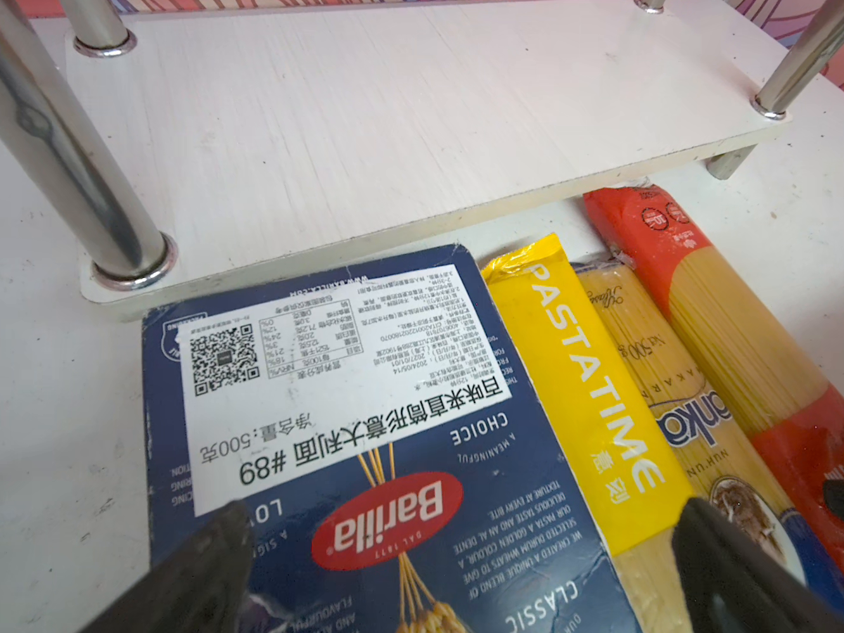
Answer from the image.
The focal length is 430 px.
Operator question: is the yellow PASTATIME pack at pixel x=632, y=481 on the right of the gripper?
Yes
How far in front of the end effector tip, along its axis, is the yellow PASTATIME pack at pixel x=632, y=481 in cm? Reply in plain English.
Still 7.8 centimeters.
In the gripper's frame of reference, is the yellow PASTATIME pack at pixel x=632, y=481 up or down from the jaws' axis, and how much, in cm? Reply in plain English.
It's 8.0 centimeters down in the gripper's frame.
